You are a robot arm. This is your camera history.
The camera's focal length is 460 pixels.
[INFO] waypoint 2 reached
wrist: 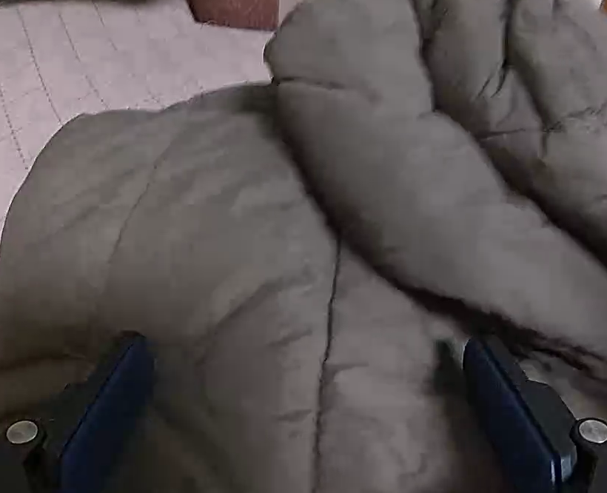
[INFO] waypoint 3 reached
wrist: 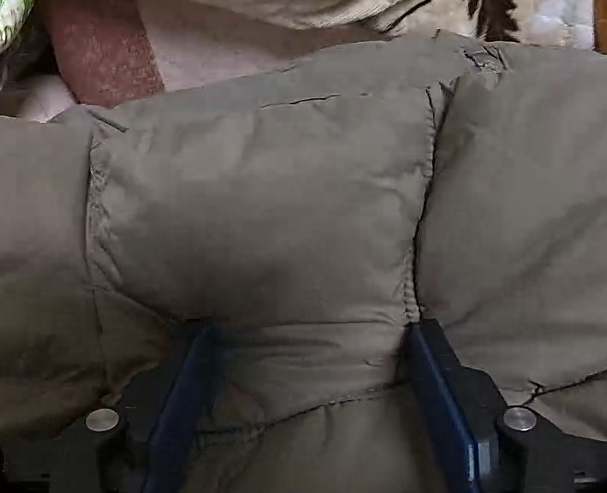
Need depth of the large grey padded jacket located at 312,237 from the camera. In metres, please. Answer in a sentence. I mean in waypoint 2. The distance from the camera to the large grey padded jacket located at 312,237 comes out to 0.138 m.
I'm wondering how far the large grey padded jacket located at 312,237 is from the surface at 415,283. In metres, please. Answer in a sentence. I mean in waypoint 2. Measured point to point, the surface at 415,283 and the large grey padded jacket located at 312,237 are 0.035 m apart.
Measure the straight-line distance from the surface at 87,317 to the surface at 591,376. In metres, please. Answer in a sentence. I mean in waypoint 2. The direct distance between the surface at 87,317 and the surface at 591,376 works out to 0.146 m.
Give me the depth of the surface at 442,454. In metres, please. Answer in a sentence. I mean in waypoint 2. The camera is separated from the surface at 442,454 by 0.094 m.
